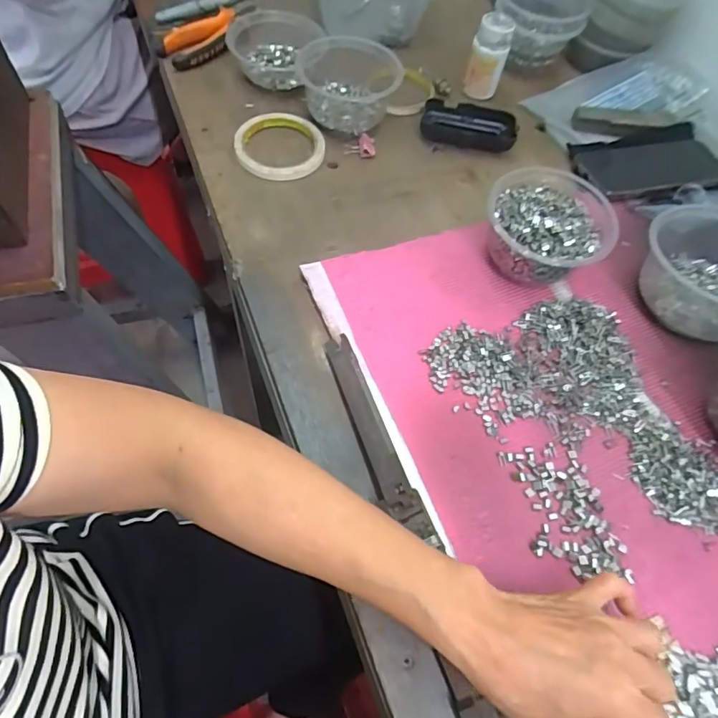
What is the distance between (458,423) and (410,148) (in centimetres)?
34.6

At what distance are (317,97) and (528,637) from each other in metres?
0.547

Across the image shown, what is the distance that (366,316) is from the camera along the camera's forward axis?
450mm

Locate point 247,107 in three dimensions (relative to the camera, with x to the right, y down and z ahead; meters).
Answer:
(-0.130, -0.293, 0.585)

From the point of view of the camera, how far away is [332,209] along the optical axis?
0.520 m

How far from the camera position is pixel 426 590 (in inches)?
11.26

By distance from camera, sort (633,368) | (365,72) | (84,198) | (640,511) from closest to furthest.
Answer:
1. (640,511)
2. (633,368)
3. (365,72)
4. (84,198)

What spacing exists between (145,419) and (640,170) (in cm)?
63.7

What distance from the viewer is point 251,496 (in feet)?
0.966

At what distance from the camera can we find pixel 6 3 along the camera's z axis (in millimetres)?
716

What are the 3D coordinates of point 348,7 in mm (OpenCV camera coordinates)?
(-13, -456, 652)

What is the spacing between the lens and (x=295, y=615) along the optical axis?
0.539 meters

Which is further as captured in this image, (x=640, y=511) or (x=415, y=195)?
(x=415, y=195)

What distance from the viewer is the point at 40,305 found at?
0.518 metres

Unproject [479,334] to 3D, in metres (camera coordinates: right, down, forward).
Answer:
(0.107, -0.022, 0.448)

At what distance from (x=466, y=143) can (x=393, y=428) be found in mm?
375

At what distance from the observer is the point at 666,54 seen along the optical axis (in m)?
0.628

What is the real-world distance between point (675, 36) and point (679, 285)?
1.215ft

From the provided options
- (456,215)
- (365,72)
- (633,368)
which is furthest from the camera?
(365,72)

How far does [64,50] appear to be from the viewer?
2.677 feet

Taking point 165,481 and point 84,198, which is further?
point 84,198

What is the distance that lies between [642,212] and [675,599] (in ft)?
1.262

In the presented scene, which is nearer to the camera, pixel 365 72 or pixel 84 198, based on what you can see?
pixel 365 72
